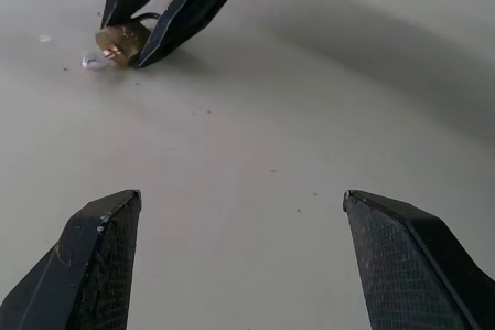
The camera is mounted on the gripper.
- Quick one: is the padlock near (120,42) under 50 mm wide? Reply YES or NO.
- YES
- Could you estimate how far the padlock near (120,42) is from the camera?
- 232 mm
